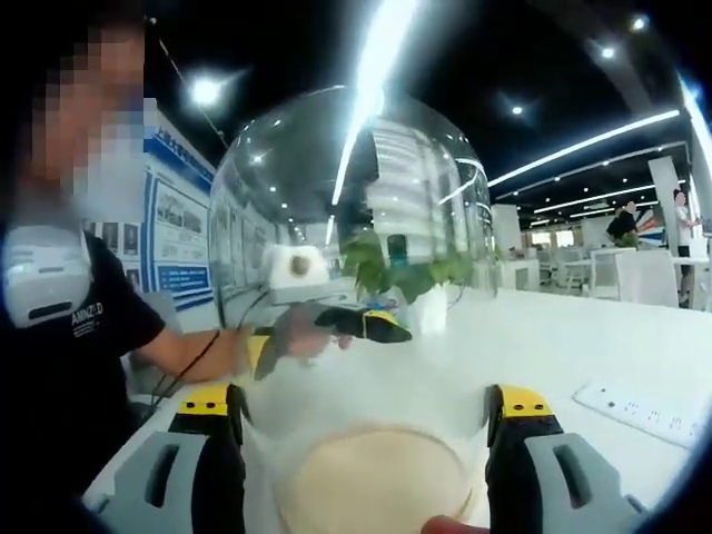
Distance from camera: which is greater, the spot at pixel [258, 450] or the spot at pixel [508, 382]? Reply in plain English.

Looking at the spot at pixel [258, 450] and the spot at pixel [508, 382], the one further back is the spot at pixel [508, 382].

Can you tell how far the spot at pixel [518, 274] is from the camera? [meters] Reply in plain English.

From where the picture was taken, the spot at pixel [518, 274] is about 3.35 m away.

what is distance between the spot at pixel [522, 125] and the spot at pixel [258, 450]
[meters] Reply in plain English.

The distance separating the spot at pixel [522, 125] and the spot at pixel [258, 450] is roughly 3.69 m.

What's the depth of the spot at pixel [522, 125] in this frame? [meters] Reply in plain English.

In camera coordinates, the spot at pixel [522, 125] has a depth of 2.17 m.

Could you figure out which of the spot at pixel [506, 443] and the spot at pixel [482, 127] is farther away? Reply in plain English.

Between the spot at pixel [506, 443] and the spot at pixel [482, 127], the one lying at greater depth is the spot at pixel [482, 127].

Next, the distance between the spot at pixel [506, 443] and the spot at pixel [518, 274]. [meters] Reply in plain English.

A string stretched from the spot at pixel [506, 443] to the spot at pixel [518, 274] would measure 4.15 m.

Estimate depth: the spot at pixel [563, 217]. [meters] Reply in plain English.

In this image, the depth of the spot at pixel [563, 217] is roughly 4.14 m.

